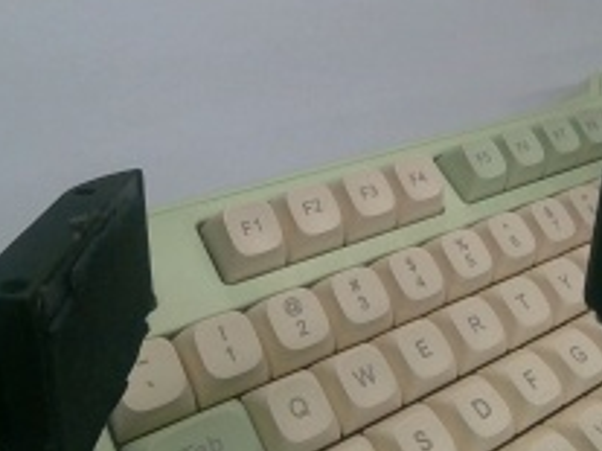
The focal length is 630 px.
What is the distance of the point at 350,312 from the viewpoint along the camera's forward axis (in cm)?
15.5

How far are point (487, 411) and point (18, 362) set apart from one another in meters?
0.118

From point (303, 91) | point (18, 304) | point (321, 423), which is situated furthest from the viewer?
point (303, 91)

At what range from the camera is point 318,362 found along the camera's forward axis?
15.2 centimetres

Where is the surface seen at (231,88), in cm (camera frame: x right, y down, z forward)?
(-2.8, -5.5, 25.1)

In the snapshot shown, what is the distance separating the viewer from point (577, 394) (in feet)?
0.547

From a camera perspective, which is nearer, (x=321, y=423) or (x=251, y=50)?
(x=321, y=423)

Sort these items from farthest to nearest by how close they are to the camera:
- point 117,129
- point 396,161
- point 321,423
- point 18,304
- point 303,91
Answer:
point 303,91 > point 117,129 > point 396,161 > point 321,423 > point 18,304

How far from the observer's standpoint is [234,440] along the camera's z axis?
13.2 cm

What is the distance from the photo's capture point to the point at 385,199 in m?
0.179

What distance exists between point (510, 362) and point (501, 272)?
2.9 cm

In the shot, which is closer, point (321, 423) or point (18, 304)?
point (18, 304)

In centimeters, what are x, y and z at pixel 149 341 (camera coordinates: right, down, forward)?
(-3.2, 2.5, 13.6)

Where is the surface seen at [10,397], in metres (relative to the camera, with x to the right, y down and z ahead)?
(-0.031, 0.018, 0.068)

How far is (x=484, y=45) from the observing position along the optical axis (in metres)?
0.320

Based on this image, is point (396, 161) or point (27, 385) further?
point (396, 161)

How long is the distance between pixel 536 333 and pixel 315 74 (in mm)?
147

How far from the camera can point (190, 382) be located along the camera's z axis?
0.456 ft

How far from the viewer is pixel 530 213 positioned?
194 mm

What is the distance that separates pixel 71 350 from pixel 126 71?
191 millimetres

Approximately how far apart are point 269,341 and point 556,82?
0.777ft

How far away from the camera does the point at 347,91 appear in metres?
0.268

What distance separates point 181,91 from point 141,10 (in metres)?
0.054
